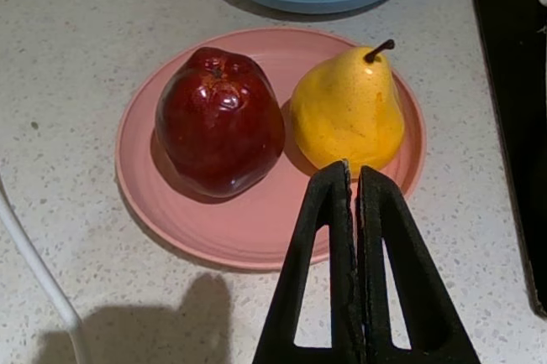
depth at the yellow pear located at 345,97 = 274 millimeters
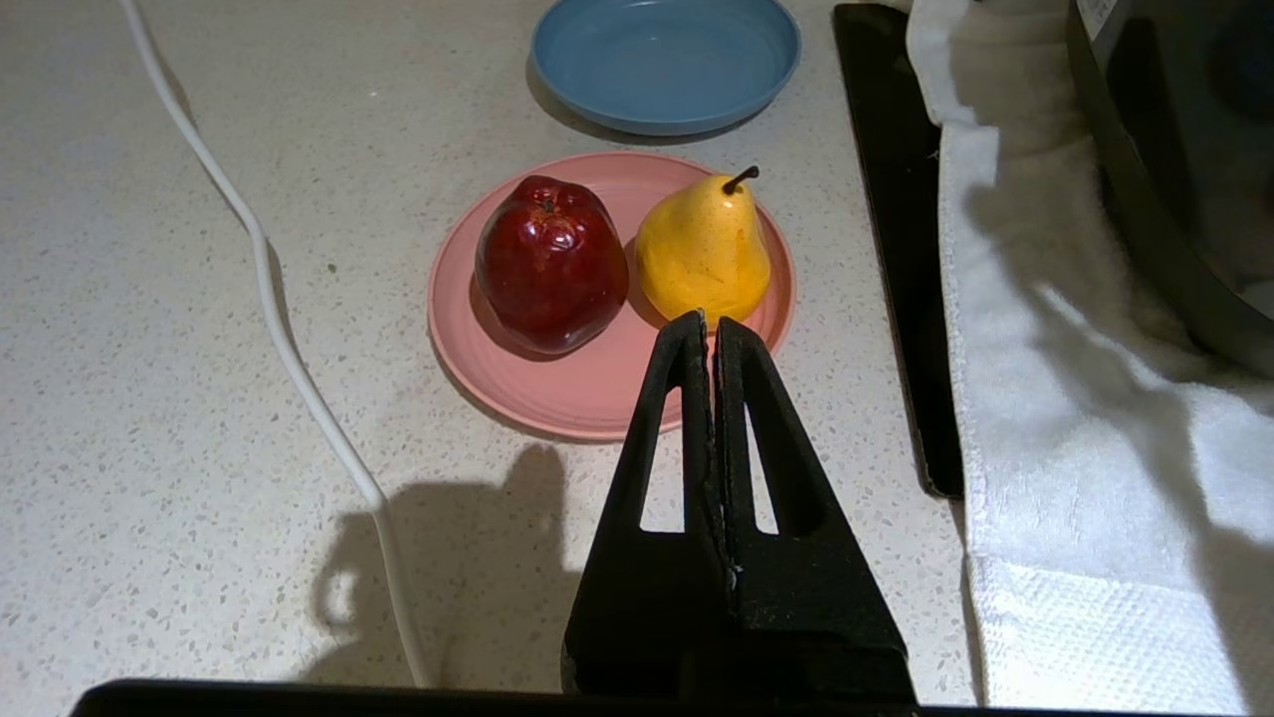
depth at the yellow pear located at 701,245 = 276 millimeters
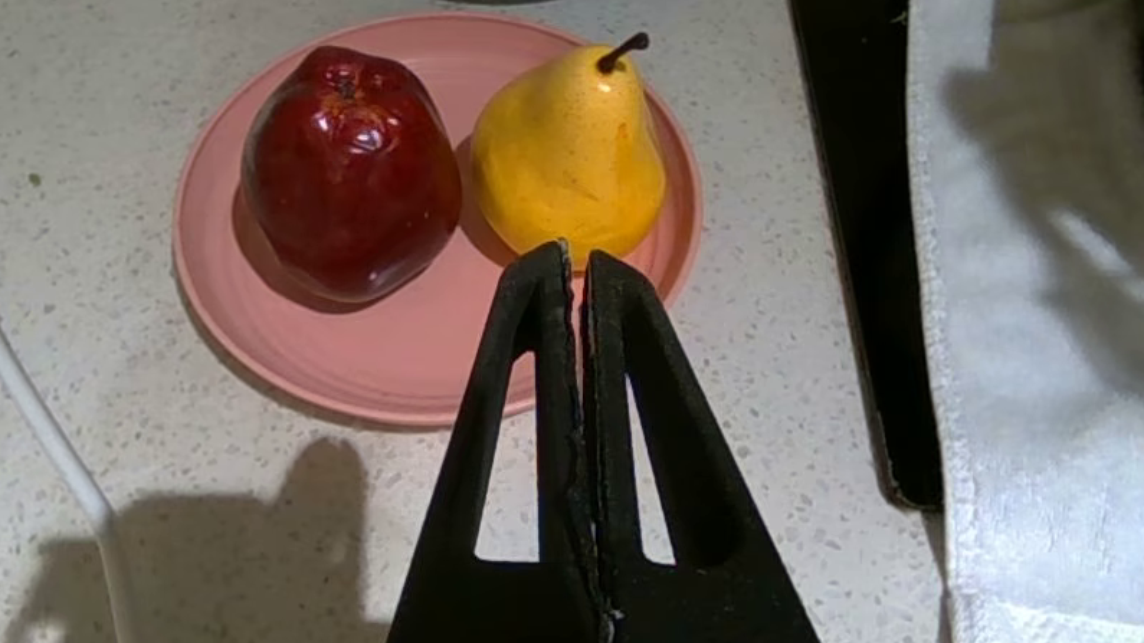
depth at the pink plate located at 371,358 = 303 millimeters
